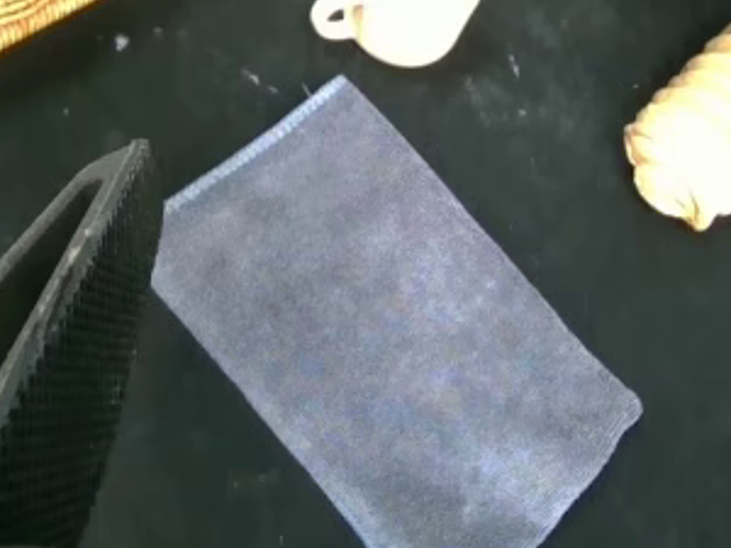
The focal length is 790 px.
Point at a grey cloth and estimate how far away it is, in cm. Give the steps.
Position in the image: (405, 359)
Edge pixels: (221, 166), (550, 533)
Apparent size = sqrt((550 - 221)**2 + (533 - 166)**2) = 493 px
Physical size ~ 17.8 cm
Depth = focal length * physical size / apparent size = 790 * 17.8 / 493 = 28.5 cm
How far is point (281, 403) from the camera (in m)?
0.274
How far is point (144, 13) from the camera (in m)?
0.331
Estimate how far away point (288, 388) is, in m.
0.275
